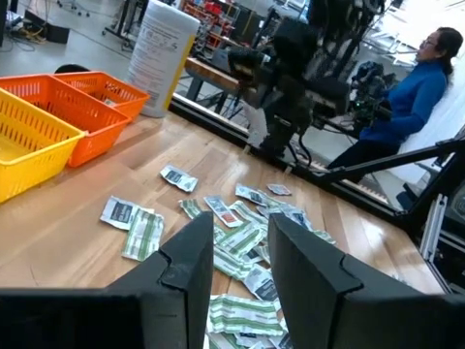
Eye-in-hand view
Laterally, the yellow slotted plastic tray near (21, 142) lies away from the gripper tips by 24.5 centimetres left.
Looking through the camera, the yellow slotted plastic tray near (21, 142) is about 37.9 centimetres away.
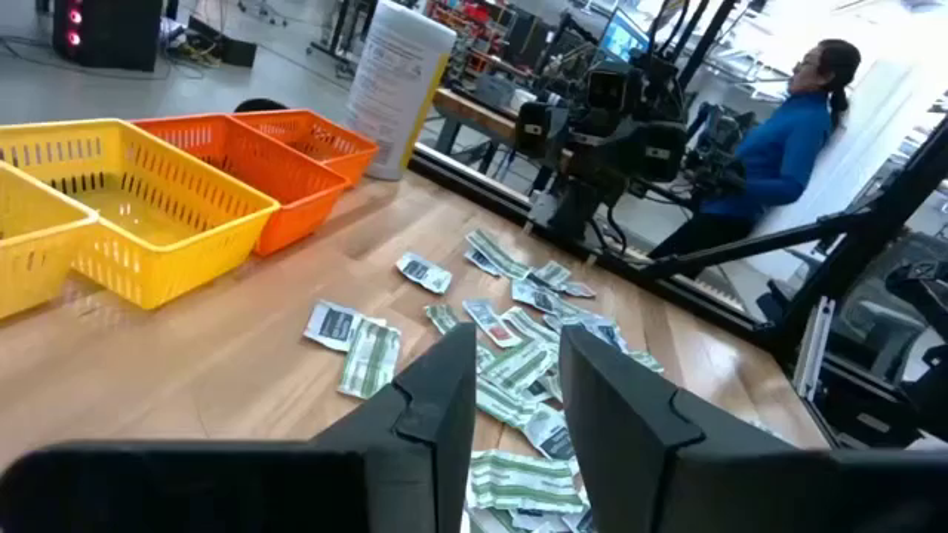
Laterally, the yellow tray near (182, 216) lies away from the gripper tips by 24.5 centimetres left.
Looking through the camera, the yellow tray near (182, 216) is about 38.0 centimetres away.
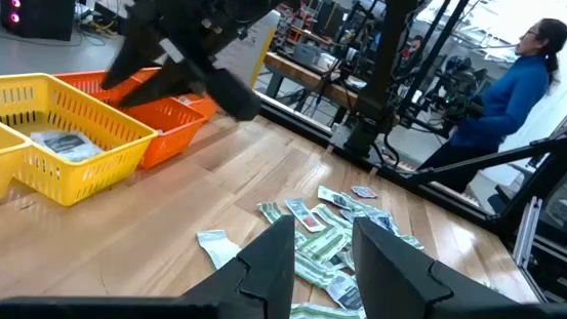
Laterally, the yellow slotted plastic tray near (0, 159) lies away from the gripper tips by 22.7 centimetres left.
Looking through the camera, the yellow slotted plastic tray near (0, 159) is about 24.1 centimetres away.
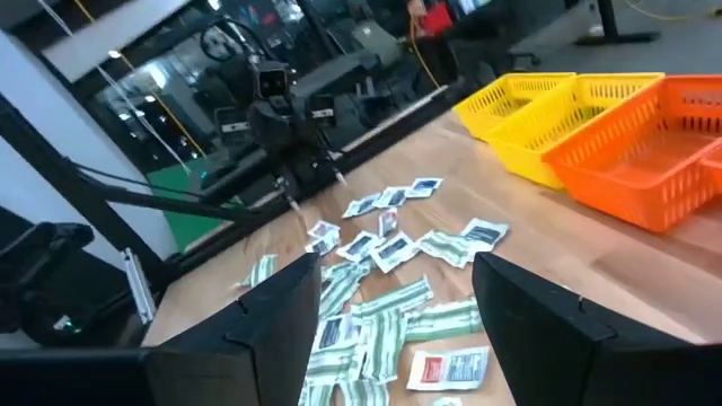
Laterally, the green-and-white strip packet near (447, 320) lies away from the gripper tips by 5.7 centimetres right.
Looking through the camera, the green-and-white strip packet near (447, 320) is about 31.8 centimetres away.
